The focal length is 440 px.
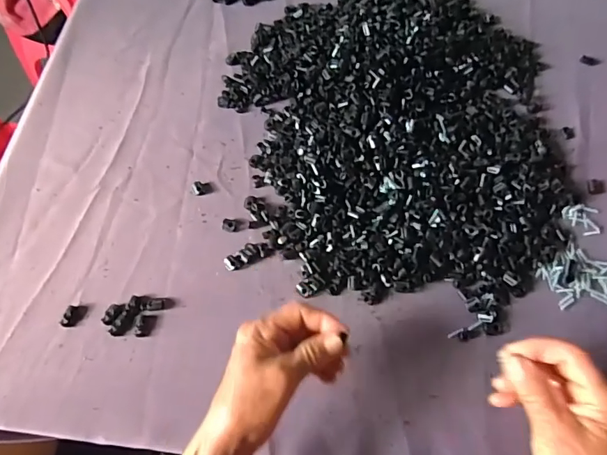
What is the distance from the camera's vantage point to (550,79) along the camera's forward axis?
0.558 metres

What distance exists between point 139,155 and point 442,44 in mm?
377

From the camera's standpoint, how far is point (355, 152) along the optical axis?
1.531ft

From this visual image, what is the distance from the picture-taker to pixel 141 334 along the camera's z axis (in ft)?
1.370

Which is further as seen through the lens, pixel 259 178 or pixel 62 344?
pixel 259 178

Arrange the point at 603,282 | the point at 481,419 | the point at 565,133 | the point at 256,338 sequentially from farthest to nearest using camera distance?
the point at 565,133 > the point at 603,282 > the point at 481,419 > the point at 256,338

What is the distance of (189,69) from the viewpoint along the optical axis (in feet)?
1.839

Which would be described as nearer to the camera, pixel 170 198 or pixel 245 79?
pixel 170 198

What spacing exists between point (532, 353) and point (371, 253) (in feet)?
0.526

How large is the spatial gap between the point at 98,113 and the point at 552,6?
23.87 inches

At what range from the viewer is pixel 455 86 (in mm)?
533

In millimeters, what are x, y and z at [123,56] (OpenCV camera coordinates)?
(-234, -223, 568)

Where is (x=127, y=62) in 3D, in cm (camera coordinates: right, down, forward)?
(-22.7, -21.3, 56.5)

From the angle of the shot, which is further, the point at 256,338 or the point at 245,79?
the point at 245,79

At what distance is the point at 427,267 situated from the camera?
1.442 ft

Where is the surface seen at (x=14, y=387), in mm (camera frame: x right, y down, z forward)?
(-265, 146, 398)

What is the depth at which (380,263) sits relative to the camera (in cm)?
43.7

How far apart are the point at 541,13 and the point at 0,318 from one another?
2.426ft

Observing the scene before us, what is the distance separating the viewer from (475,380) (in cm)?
40.5

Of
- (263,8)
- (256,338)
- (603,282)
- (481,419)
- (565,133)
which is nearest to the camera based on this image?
(256,338)

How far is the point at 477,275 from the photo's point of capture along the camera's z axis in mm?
440

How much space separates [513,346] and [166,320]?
30.2cm

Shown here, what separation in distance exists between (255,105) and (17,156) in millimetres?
281
